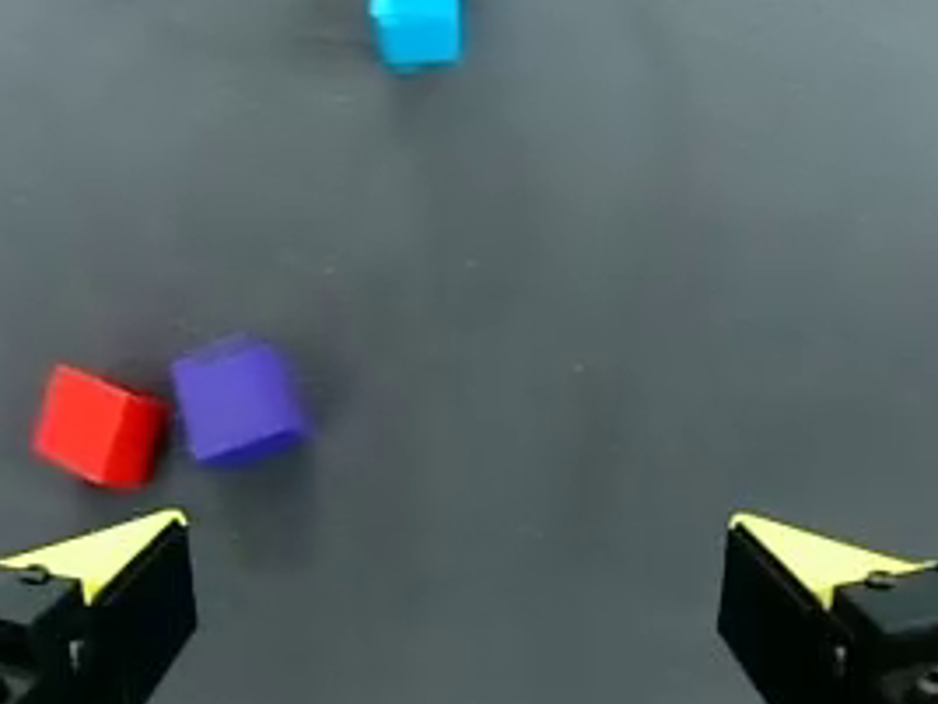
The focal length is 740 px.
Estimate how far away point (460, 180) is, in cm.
26.4
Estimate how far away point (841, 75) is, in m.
0.271
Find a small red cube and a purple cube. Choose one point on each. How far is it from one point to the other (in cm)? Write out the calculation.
Small red cube: at (96, 432), depth ≈ 21.3 cm
Purple cube: at (236, 383), depth ≈ 21.5 cm
Gap across the image ≈ 5.2 cm
Depth gap = 21.5 - 21.3 = 0.2 cm
Straight-line distance = sqrt(gap across the image^2 + depth gap^2) = sqrt(5.2^2 + 0.2^2) = 5.2 cm
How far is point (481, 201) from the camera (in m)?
0.261
